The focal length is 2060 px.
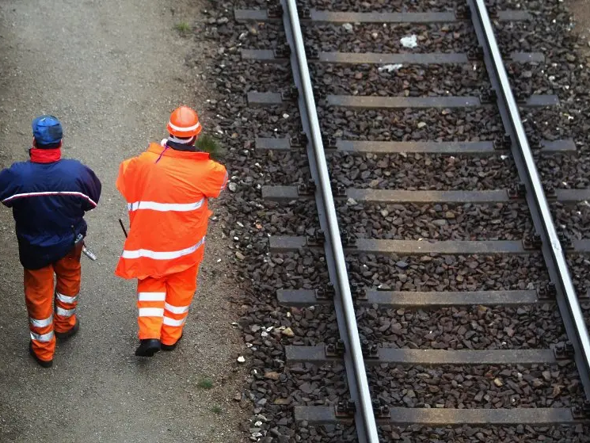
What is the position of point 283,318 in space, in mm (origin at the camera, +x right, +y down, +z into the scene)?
(-82, 723, 15250)

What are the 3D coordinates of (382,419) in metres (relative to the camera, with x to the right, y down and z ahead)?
(0.60, 1.36, 14.12)

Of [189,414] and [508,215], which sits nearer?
[189,414]

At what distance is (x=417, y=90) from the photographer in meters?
18.7

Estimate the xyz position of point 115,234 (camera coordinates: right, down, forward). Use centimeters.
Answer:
(-141, 10, 1613)

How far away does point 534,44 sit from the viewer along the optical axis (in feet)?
65.0

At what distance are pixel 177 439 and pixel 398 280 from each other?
9.13 ft

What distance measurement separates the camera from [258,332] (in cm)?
1512

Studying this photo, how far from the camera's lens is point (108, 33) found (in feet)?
63.5

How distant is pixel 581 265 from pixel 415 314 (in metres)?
1.63

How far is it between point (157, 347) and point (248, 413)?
790 millimetres

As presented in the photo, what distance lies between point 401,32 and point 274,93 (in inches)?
78.9

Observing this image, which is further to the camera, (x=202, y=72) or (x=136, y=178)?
(x=202, y=72)

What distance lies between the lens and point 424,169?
57.3ft

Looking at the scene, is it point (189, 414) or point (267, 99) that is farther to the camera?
point (267, 99)

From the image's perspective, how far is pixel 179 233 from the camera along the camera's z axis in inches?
551

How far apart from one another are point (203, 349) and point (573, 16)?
737cm

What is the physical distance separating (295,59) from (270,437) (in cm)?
555

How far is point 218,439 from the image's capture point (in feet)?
45.5

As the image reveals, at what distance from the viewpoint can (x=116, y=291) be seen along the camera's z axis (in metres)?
15.5

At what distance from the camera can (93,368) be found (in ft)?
47.5
